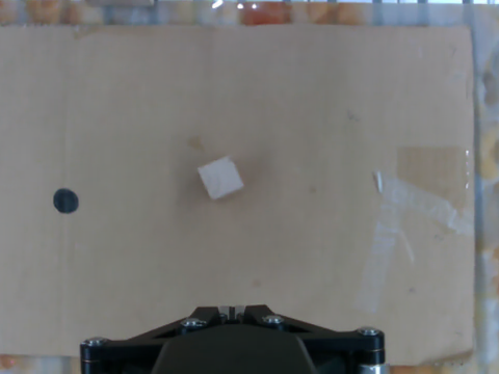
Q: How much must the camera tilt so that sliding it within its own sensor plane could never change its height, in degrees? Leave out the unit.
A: 3
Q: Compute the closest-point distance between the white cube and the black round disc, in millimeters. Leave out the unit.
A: 112
